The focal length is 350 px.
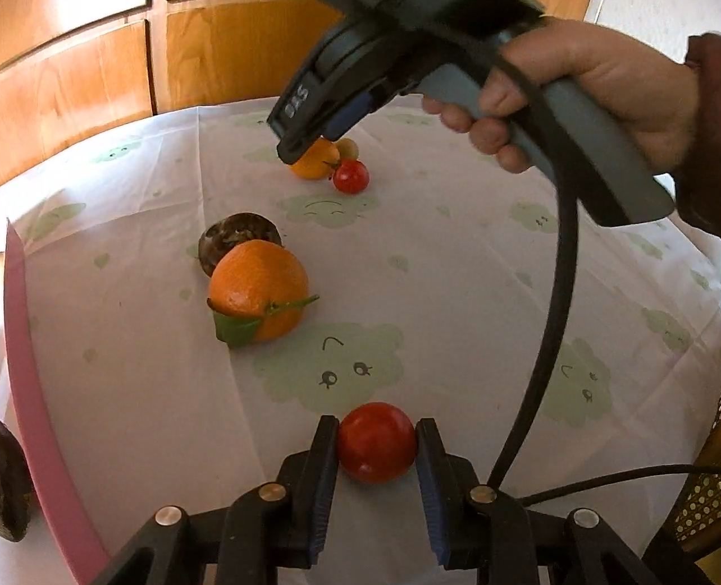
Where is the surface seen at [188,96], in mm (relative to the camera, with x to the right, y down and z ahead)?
(-226, -266, 361)

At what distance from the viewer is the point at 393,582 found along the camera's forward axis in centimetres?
8.3

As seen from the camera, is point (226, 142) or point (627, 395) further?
point (226, 142)

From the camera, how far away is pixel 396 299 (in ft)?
0.573

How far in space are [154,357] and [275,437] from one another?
0.220 feet

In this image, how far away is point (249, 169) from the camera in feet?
0.829

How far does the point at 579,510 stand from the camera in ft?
0.190

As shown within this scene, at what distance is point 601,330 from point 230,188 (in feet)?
0.891

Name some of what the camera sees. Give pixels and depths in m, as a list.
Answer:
- tablecloth [164, 395]: 0.120 m
- red tomato [375, 442]: 0.101 m

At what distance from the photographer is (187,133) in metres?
0.299

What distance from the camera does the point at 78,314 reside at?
0.454 feet

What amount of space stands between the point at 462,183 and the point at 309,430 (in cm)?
24.8

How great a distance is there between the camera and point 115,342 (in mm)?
132

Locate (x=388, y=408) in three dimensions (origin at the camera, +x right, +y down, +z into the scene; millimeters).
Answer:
(9, 39, 111)

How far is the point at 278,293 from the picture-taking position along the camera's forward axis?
0.129m

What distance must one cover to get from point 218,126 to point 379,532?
374mm

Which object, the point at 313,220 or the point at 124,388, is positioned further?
the point at 313,220

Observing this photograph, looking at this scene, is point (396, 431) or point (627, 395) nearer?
point (396, 431)
